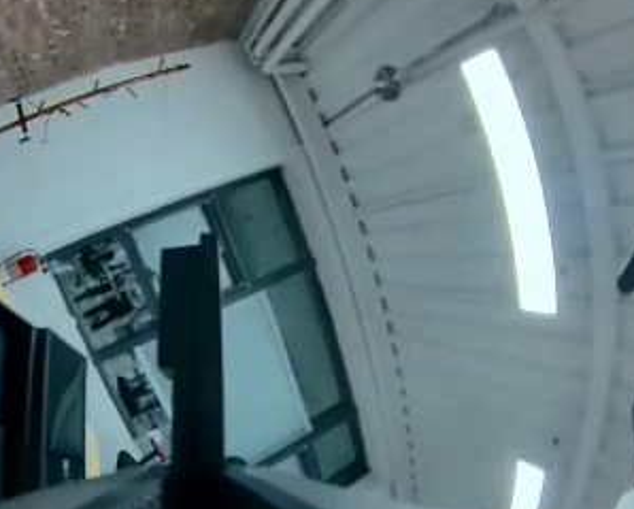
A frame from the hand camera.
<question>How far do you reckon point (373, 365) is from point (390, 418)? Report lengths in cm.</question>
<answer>65cm</answer>
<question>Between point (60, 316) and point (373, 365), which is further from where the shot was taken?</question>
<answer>point (373, 365)</answer>
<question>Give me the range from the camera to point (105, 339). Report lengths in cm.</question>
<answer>196cm</answer>
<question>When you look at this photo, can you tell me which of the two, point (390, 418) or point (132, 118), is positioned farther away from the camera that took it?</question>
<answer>point (390, 418)</answer>
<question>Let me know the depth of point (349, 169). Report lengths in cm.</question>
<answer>271cm</answer>
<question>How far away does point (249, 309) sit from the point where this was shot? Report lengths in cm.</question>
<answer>267cm</answer>
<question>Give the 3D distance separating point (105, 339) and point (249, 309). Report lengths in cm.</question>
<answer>123cm</answer>
